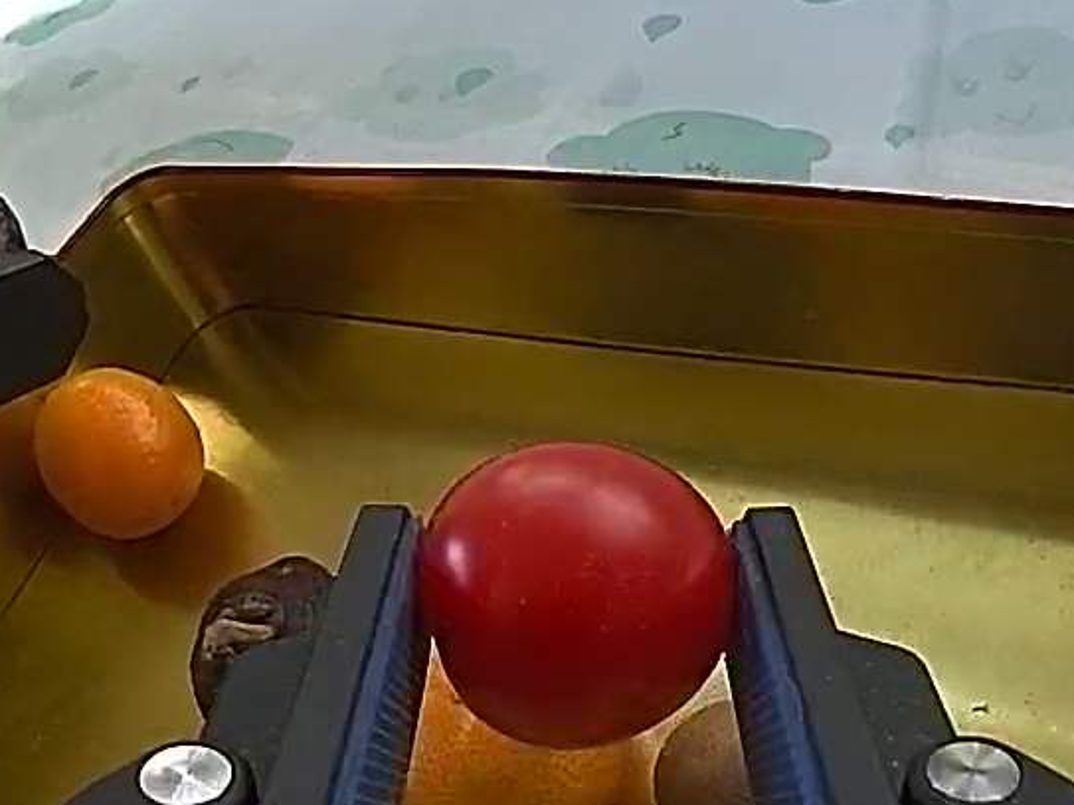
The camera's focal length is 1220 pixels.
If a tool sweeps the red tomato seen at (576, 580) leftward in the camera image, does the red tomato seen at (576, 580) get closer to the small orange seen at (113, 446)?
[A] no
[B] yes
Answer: B
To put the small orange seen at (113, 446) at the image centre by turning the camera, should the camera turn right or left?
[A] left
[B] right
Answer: A
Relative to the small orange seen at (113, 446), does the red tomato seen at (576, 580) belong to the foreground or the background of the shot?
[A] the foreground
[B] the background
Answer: A
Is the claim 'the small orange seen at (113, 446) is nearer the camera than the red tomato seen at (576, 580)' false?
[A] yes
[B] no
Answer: A
